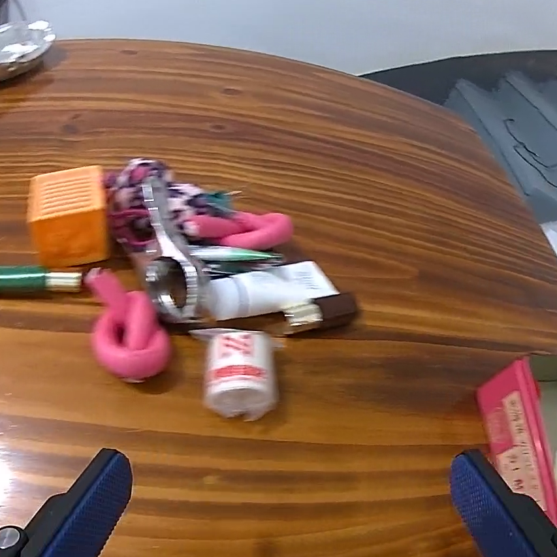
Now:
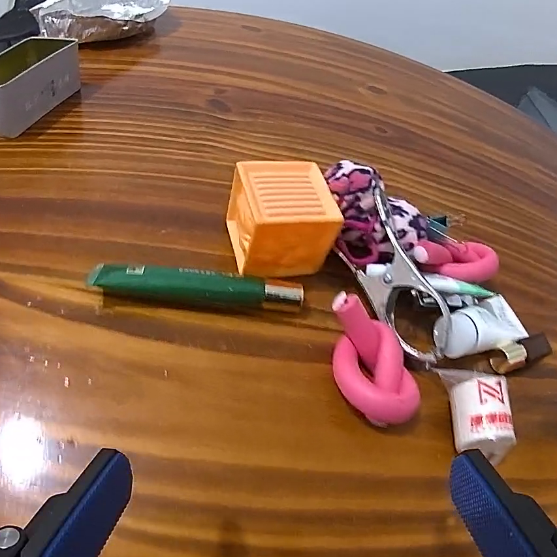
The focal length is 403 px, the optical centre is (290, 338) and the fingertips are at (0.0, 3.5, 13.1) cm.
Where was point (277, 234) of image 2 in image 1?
[52, 228]
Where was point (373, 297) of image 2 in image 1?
[142, 272]
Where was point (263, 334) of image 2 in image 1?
[52, 312]
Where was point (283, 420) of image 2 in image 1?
[57, 381]
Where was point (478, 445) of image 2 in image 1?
[222, 399]
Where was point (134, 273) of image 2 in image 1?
out of view
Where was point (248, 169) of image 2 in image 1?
[43, 179]
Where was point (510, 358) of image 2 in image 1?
[295, 318]
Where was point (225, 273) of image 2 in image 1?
[33, 266]
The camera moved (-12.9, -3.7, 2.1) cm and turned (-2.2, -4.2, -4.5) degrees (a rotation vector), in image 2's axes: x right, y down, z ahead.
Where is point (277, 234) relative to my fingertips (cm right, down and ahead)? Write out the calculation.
Same point in image 1: (52, 228)
Lens distortion: too large to triangulate
Depth ~ 21.9 cm
Right of the camera = (x - centre x) * depth / focal length = (277 - 290) * 21.9 / 403 = -0.7 cm
Down from the camera = (y - centre y) * depth / focal length = (234 - 338) * 21.9 / 403 = -5.7 cm
Offset = (right, down, depth) - fingertips = (-0.7, -5.7, 21.9) - (0.0, 3.5, 13.1) = (-0.7, -9.2, 8.8) cm
Between the fingers? no
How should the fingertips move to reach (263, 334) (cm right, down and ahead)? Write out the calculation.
Same point in image 1: (52, 312)
Lens distortion: too large to triangulate
Depth ~ 23.6 cm
Right of the camera = (x - centre x) * depth / focal length = (263 - 290) * 23.6 / 403 = -1.6 cm
Down from the camera = (y - centre y) * depth / focal length = (334 - 338) * 23.6 / 403 = -0.2 cm
Offset = (right, down, depth) - fingertips = (-1.6, -0.2, 23.6) - (0.0, 3.5, 13.1) = (-1.6, -3.7, 10.5) cm
Between the fingers? no
